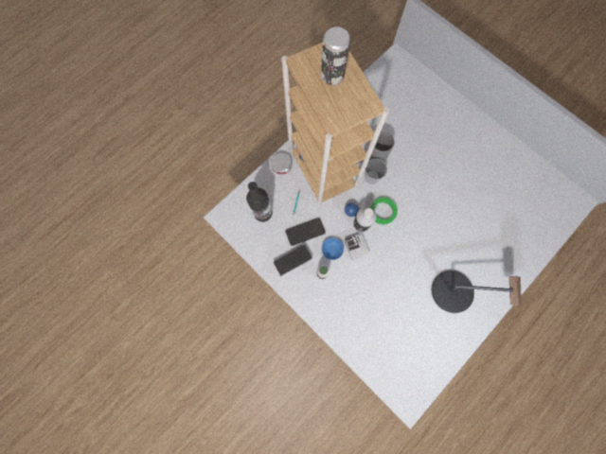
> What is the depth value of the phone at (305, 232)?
about 4.5 ft
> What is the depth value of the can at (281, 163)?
about 4.6 ft
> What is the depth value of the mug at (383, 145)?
about 4.8 ft
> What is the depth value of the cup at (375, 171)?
about 4.7 ft
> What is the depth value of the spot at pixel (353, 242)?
about 4.4 ft
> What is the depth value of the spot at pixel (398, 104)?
about 5.0 ft
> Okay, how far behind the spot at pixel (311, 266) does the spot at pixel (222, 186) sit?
about 2.9 ft
